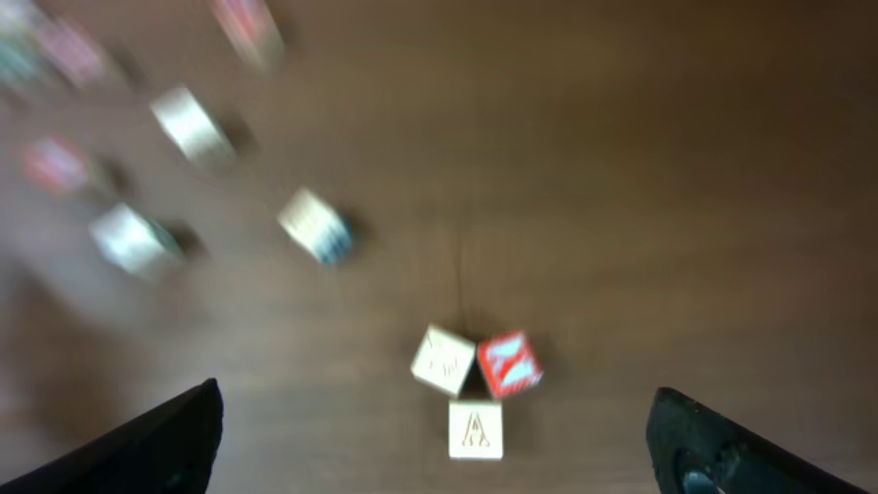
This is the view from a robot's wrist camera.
So how far away from us is the dog cube near (473, 416) in this picture? Answer in m.
0.255
Give your best guess for how wide the dog cube near (473, 416) is. Answer in m.
0.030
Ignore everything else; how wide is the dog-picture cube near (446, 351)? Answer in m.
0.032
